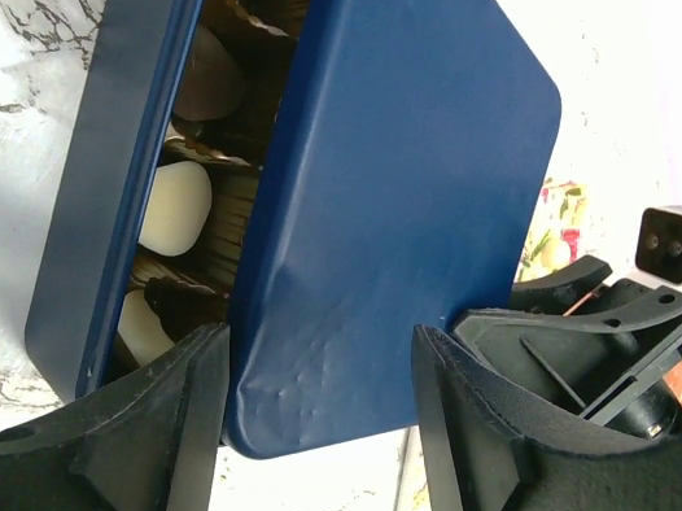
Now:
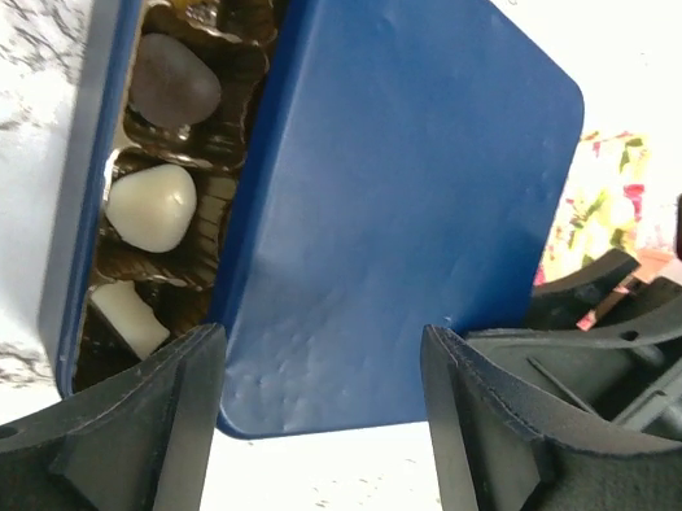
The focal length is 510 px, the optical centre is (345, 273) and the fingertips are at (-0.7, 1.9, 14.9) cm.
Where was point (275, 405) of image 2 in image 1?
[292, 418]
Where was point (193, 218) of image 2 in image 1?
[208, 219]
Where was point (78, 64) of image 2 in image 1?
[93, 48]
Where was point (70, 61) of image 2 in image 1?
[88, 45]
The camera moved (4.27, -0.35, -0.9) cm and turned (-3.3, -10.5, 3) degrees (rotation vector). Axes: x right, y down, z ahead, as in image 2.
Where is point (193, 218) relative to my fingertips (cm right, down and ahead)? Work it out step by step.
Same point in image 1: (208, 219)
Lens distortion: small
Corrected for the turn = (208, 219) rotated by (3.3, 10.5, -3) degrees = (301, 196)
Shift in x = 301 - 193 = 108 px
Pixels from centre = 301 - 345 = -44 px
Depth = (focal length × move right - pixels from centre × move ahead) / shift = (510 × 4.27 - (-44) × (-0.9)) / 108 = (2177.7 - 39.6) / 108 = 2138.1 / 108 = 19.8 cm
Right of the camera = (x - centre x) × depth / focal length = (193 - 345) × 19.8 / 510 = -5.9 cm
Down from the camera = (y - centre y) × depth / focal length = (218 - 273) × 19.8 / 510 = -2.1 cm
From the fingertips = (right, down, depth) - fingertips = (-5.9, -2.1, 19.8) - (-0.7, 1.9, 14.9) = (-5.2, -4.0, 4.9) cm
Between the fingers? no
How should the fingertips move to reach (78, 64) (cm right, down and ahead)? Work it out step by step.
Same point in image 1: (93, 48)
Lens distortion: small
Corrected for the turn = (93, 48) rotated by (3.3, 10.5, -3) degrees = (185, 40)
Shift in x = 185 - 78 = 107 px
Pixels from centre = 185 - 345 = -160 px
Depth = (focal length × move right - pixels from centre × move ahead) / shift = (510 × 4.27 - (-160) × (-0.9)) / 107 = (2177.7 - 144) / 107 = 2033.7 / 107 = 19.0 cm
Right of the camera = (x - centre x) × depth / focal length = (78 - 345) × 19.0 / 510 = -9.9 cm
Down from the camera = (y - centre y) × depth / focal length = (64 - 273) × 19.0 / 510 = -7.8 cm
From the fingertips = (right, down, depth) - fingertips = (-9.9, -7.8, 19.0) - (-0.7, 1.9, 14.9) = (-9.2, -9.7, 4.1) cm
Between the fingers? no
